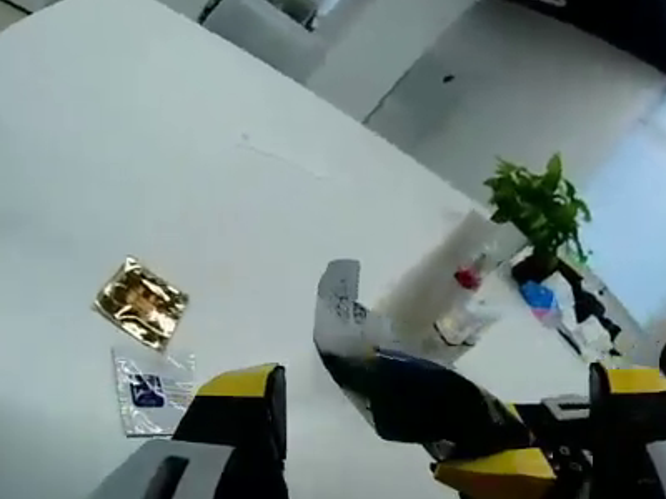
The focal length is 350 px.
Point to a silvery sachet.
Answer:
[147, 393]

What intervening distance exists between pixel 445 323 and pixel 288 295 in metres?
0.16

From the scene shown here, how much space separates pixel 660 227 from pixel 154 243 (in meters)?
2.47

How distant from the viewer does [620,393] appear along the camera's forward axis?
0.07 metres

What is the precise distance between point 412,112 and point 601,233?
2.10 m

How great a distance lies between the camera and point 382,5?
2206 mm

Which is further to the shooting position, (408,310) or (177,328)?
(408,310)

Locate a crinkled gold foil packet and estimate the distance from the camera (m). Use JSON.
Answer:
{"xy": [140, 301], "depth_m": 0.244}

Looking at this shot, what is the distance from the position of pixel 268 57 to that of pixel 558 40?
2.62m

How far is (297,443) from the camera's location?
239mm

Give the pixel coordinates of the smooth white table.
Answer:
[110, 127]

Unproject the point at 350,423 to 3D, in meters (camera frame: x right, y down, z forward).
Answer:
(0.007, 0.151, 0.281)

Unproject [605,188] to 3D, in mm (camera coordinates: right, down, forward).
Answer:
(1779, -385, 1795)

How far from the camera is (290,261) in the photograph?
40.7cm

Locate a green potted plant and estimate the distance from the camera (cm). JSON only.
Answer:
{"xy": [538, 210], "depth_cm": 86.1}

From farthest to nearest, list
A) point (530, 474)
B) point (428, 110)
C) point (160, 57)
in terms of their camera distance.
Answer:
point (428, 110)
point (160, 57)
point (530, 474)

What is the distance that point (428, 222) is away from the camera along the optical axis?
0.86 metres

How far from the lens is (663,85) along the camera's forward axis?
146.8 centimetres

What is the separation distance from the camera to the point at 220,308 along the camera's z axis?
0.29 m

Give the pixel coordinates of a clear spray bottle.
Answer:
(463, 310)

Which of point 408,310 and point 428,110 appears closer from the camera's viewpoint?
point 408,310

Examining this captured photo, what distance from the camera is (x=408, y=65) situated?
2.68m
